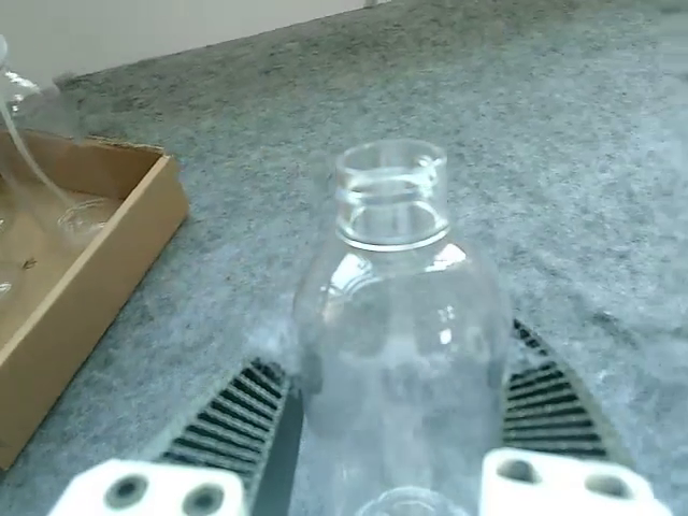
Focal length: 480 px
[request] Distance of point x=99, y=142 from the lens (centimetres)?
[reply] The depth is 28.1 cm.
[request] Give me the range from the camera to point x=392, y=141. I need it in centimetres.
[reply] About 32.2 cm.
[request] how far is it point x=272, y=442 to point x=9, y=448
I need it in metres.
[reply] About 0.159 m.
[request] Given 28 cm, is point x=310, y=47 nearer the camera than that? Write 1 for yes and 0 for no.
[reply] 0
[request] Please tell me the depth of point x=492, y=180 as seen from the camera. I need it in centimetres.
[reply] Somewhere near 29.2 cm.
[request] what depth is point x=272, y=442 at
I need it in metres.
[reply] Around 0.094 m.
